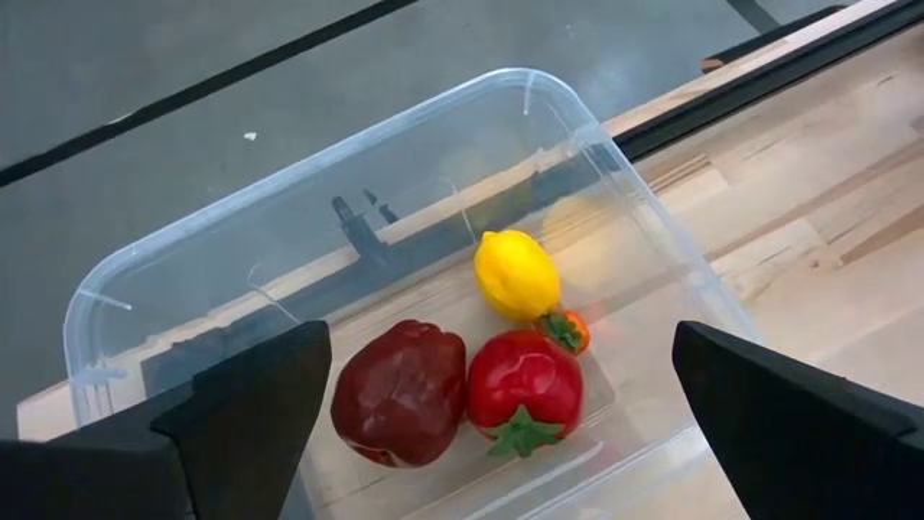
Q1. How far is the red pepper at pixel (399, 395) from where the picture was taken? Answer in cm.
A1. About 25.8 centimeters from the camera.

Q2. Tell me the distance between the camera and the yellow lemon at pixel (514, 267). Answer in cm.
A2. Looks like 29.9 centimeters.

Q3. How far should the jaws open to grab the red pepper at pixel (399, 395)? Answer in cm.
A3. That'd be about 7.5 centimeters.

Q4. Looking at the tomato at pixel (524, 405), how wide is it? Answer in cm.
A4. Around 6.4 centimeters, I'd say.

Q5. Give your best guess for how wide the yellow lemon at pixel (514, 267) is. Answer in cm.
A5. Best guess: 5.0 centimeters.

